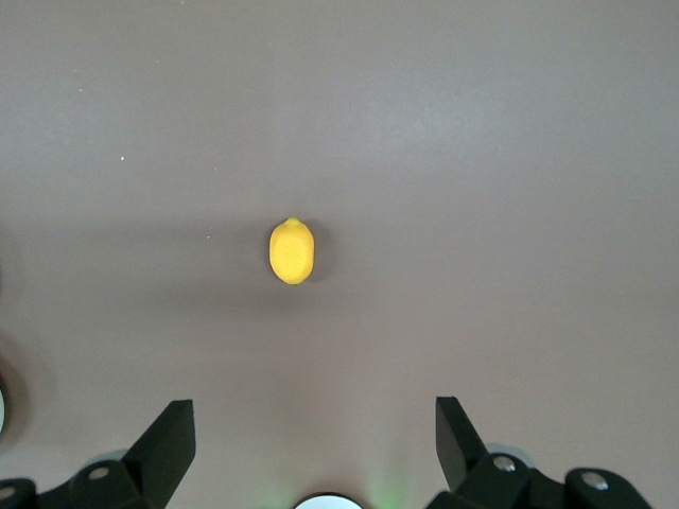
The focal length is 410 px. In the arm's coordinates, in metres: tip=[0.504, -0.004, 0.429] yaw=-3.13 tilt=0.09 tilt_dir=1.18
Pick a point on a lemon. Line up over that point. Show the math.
Lemon: pixel (291, 246)
Going straight down, the gripper lands at: (342, 236)
Error right in the picture ≈ -0.067 m
Error up in the picture ≈ -0.004 m
Picture right, in the arm's axes = (cos(yaw), sin(yaw)) = (cos(-3.13), sin(-3.13)) = (-1.000, -0.012)
Picture up, in the arm's axes = (-sin(yaw), cos(yaw)) = (0.012, -1.000)
Move = error right * picture right + error up * picture up = -0.067 * (-1.000, -0.012) + (-0.004) * (0.012, -1.000) = (0.067, 0.005) m
New position = tip + move = (0.504, -0.004) + (0.067, 0.005) = (0.571, 0.001) m
Distance to move = sqrt(0.067^2 + 0.005^2) = 0.067 m
Lined up before the move (within 0.02 m)? 0.067 >= 0.02, so no
